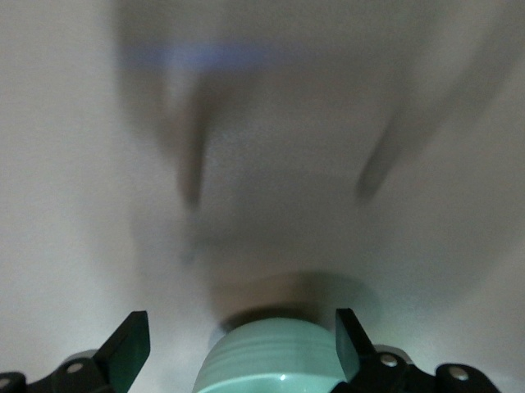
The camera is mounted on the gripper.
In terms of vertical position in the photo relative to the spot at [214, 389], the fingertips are further up.
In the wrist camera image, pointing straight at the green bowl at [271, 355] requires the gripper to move down.
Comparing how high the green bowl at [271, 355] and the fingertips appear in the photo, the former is lower.
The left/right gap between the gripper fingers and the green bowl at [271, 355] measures 0.6 inches right.
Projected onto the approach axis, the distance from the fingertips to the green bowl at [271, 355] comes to 1.0 inches.
